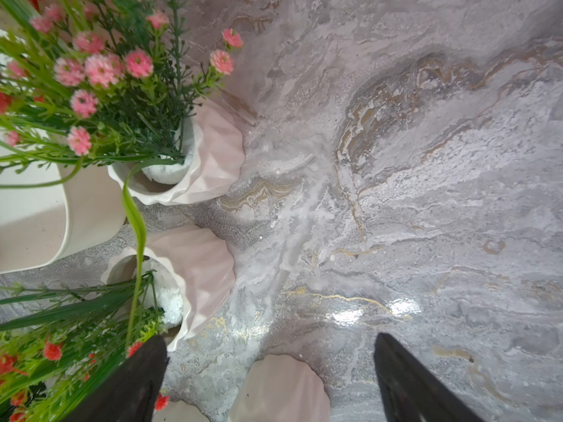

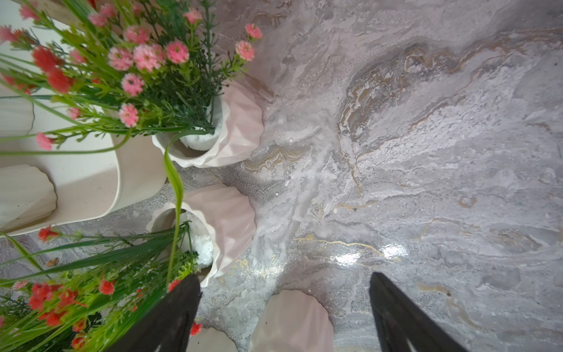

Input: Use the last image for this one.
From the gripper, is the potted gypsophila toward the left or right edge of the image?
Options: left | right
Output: left
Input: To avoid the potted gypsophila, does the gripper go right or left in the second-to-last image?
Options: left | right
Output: right
